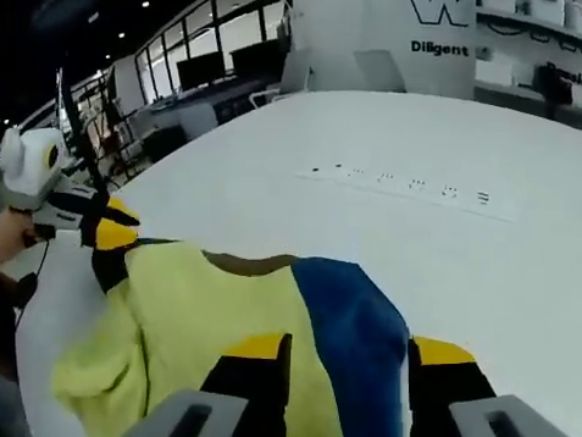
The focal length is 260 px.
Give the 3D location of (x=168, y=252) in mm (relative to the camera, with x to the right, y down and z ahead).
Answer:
(-124, 32, 238)

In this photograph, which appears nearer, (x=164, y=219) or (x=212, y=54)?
(x=164, y=219)

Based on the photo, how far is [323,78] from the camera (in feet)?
7.48

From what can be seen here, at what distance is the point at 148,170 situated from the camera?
0.59 meters

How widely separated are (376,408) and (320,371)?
4.0 cm

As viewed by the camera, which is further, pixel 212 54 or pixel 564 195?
pixel 212 54

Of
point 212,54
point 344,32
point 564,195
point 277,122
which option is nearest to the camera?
point 564,195

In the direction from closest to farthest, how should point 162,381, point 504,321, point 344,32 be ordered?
point 504,321, point 162,381, point 344,32

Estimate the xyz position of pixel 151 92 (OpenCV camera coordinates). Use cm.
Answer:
(-350.1, -293.9, 500.8)

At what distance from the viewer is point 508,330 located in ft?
0.39

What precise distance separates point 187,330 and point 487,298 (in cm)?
23.5

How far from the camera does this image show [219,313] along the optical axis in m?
0.19

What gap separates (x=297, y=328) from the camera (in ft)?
0.54

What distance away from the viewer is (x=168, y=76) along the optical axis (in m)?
4.53

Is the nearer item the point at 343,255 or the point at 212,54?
the point at 343,255

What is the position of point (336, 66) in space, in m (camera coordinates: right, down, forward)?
(0.370, -1.475, 2.158)

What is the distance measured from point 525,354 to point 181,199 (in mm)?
458

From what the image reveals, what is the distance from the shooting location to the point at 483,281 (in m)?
0.16

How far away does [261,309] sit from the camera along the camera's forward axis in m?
0.19

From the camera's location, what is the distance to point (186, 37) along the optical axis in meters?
3.71

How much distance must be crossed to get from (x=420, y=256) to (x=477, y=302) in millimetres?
65

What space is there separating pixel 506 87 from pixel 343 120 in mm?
1500

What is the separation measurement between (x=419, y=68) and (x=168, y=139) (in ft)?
8.12
